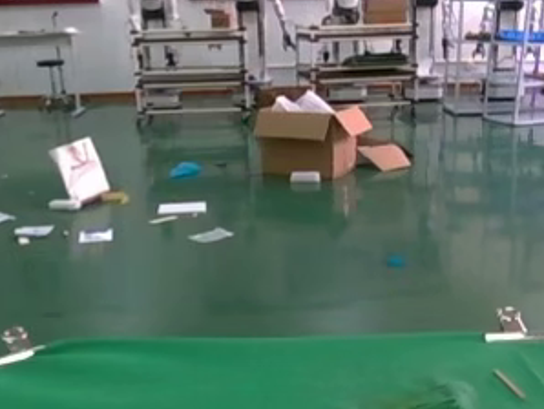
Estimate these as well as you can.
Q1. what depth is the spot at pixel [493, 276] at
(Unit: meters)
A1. 2.74 metres

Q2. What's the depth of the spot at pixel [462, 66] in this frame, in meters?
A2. 5.84 metres

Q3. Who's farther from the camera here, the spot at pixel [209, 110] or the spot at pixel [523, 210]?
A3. The spot at pixel [209, 110]

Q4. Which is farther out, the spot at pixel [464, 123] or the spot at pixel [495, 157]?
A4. The spot at pixel [464, 123]

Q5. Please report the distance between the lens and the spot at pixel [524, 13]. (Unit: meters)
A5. 5.27 metres

